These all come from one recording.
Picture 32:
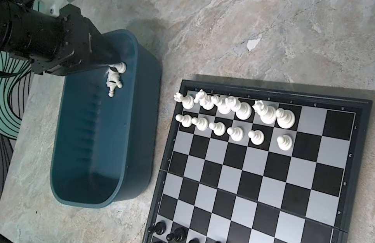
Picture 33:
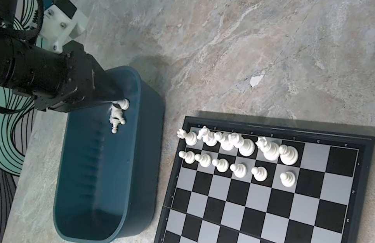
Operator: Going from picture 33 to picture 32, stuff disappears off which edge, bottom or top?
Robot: top
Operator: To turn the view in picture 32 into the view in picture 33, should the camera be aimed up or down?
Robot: up
